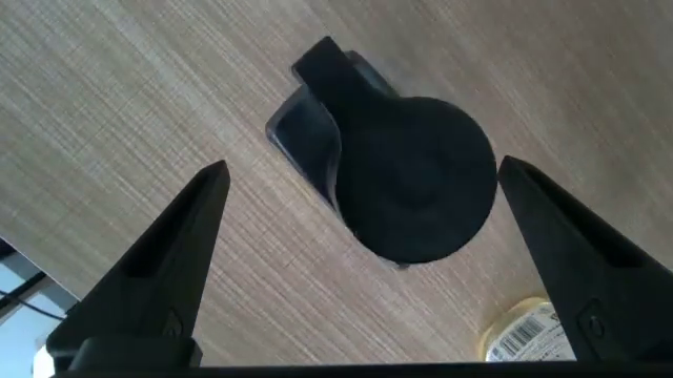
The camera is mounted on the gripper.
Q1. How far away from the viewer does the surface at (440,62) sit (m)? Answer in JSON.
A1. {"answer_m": 0.194}

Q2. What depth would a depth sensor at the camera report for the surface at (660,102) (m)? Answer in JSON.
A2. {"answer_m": 0.213}

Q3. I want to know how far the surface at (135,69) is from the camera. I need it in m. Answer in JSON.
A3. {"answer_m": 0.178}

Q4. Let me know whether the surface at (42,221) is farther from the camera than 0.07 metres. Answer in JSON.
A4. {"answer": true}

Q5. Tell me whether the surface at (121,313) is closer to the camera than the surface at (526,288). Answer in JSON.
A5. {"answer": true}

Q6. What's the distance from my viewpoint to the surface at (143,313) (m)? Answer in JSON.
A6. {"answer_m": 0.066}

